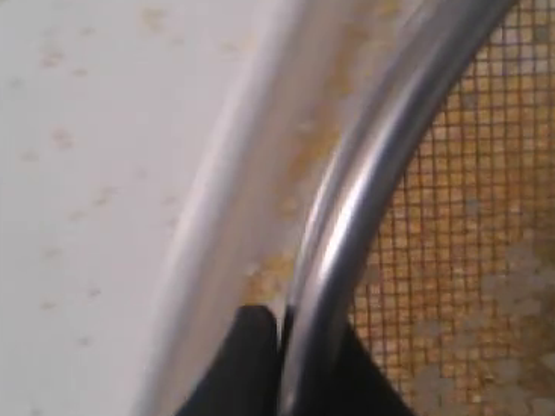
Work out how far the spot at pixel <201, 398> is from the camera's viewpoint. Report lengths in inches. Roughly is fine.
4
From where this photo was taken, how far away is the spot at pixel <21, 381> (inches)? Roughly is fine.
6
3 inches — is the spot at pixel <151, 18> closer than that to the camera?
No.
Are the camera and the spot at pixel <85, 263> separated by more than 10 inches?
No.
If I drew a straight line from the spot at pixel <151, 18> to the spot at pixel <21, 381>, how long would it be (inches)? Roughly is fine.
3
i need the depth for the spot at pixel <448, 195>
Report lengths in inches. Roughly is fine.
6
